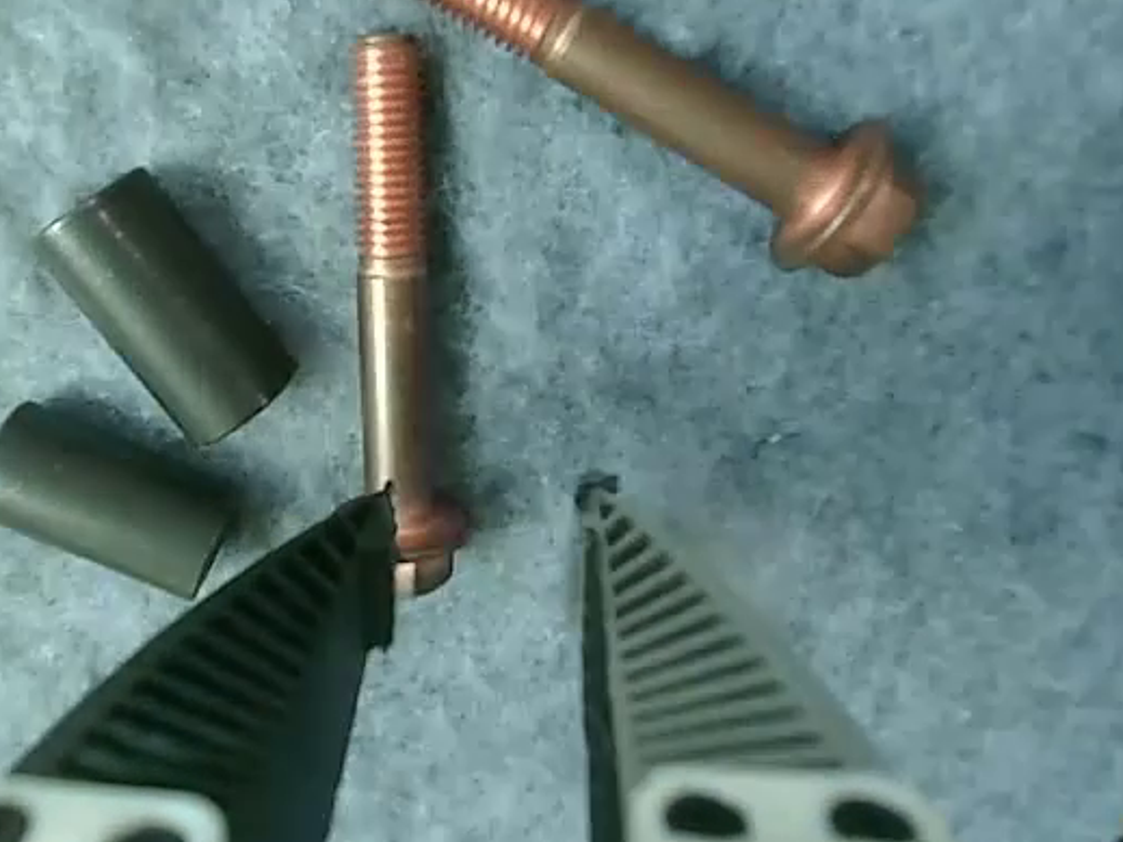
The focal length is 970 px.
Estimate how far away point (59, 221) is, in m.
0.12
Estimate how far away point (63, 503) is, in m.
0.14
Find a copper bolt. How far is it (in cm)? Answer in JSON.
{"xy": [840, 198], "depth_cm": 11.3}
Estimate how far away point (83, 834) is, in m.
0.07
